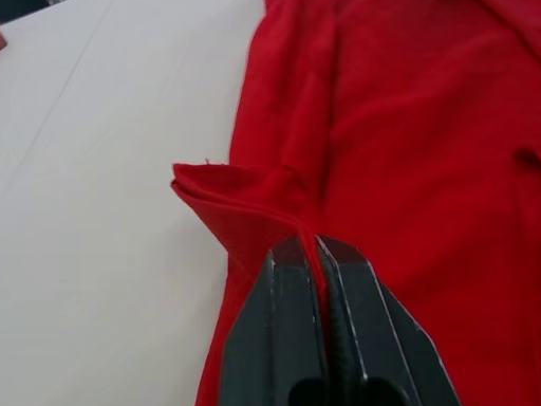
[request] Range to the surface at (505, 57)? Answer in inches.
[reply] That's 8.5in.
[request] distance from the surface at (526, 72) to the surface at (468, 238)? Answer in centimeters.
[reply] Looks like 11.0cm.
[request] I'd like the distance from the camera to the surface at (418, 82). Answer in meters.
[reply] About 0.216m.
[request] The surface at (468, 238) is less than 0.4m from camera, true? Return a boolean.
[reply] True
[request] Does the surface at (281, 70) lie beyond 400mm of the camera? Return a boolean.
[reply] False
